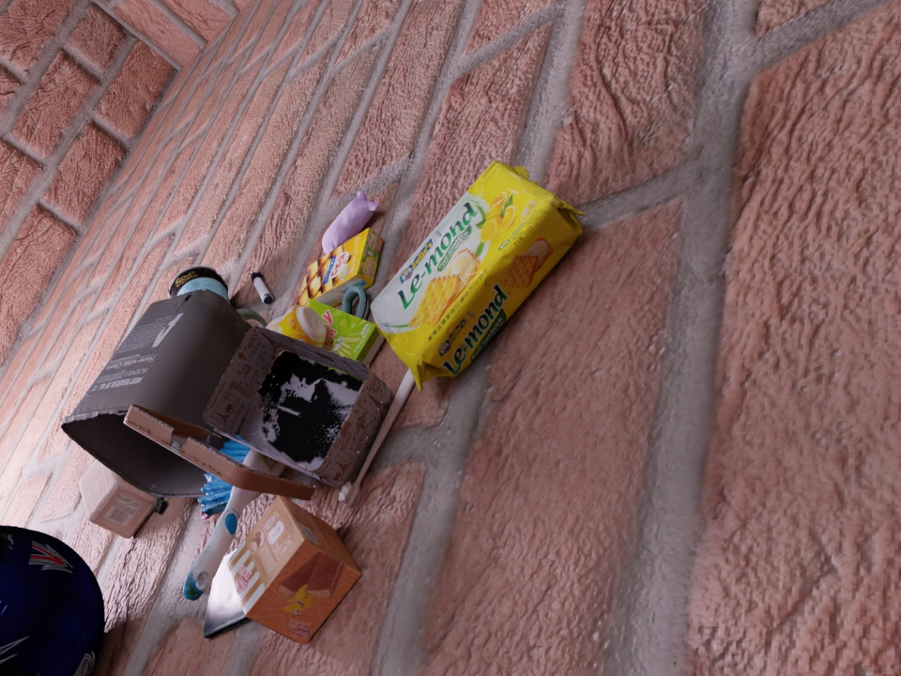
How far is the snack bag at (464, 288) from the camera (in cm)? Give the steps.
Edge pixels: (545, 188), (398, 358)
Physical size ~ 23.6 cm
Size in pixels = sqrt((545 - 398)**2 + (358 - 188)**2) = 225 px
Focal length ~ 860 px
Depth = focal length * physical size / size in pixels = 860 * 23.6 / 225 = 90.2 cm
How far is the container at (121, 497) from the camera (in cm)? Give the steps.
Edge pixels: (78, 481), (144, 523)
Physical size ~ 12.0 cm
Size in pixels = sqrt((144 - 78)**2 + (523 - 481)**2) = 78 px
Depth = focal length * physical size / size in pixels = 860 * 12.0 / 78 = 132.3 cm
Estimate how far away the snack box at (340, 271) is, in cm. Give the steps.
Edge pixels: (297, 300), (382, 249)
Physical size ~ 13.9 cm
Size in pixels = sqrt((382 - 297)**2 + (300 - 249)**2) = 99 px
Depth = focal length * physical size / size in pixels = 860 * 13.9 / 99 = 120.7 cm
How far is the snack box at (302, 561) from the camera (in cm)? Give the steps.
Edge pixels: (326, 522), (253, 621)
Physical size ~ 12.2 cm
Size in pixels = sqrt((326 - 253)**2 + (621 - 522)**2) = 123 px
Depth = focal length * physical size / size in pixels = 860 * 12.2 / 123 = 85.3 cm
